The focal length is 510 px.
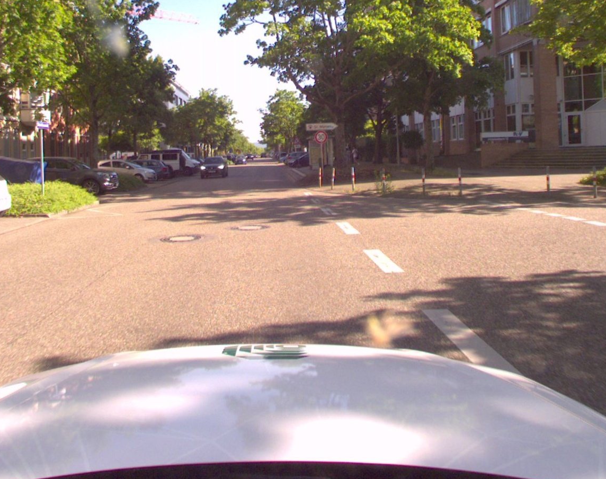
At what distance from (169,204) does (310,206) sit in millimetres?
4653

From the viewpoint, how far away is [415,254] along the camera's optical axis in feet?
24.7

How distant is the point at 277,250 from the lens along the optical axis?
783cm

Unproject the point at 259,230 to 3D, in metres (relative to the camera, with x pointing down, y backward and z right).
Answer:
(-0.20, -10.04, -0.89)

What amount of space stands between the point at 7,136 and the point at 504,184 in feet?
106

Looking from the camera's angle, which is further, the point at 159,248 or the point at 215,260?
the point at 159,248

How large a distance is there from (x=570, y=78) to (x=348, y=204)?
2890cm

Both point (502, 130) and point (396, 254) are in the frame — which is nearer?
point (396, 254)

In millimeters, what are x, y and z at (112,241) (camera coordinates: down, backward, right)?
(42, -9060, -3441)

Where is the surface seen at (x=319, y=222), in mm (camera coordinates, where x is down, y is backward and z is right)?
(-370, -10847, 303)

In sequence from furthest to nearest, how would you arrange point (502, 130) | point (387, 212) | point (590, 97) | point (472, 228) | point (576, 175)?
point (502, 130), point (590, 97), point (576, 175), point (387, 212), point (472, 228)

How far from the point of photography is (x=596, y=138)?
1310 inches

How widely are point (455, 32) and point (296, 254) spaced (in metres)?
16.5

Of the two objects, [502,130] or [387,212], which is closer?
[387,212]

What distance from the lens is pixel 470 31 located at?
20.6 meters

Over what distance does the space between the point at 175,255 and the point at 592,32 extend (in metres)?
14.3

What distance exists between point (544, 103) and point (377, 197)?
19.5m

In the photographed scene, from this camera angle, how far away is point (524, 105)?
37.8 m

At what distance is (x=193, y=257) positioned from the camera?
7625mm

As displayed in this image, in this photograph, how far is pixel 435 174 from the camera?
25233 millimetres

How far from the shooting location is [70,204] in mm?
15450

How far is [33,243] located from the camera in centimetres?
936

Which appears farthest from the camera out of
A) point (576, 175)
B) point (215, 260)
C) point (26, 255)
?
point (576, 175)
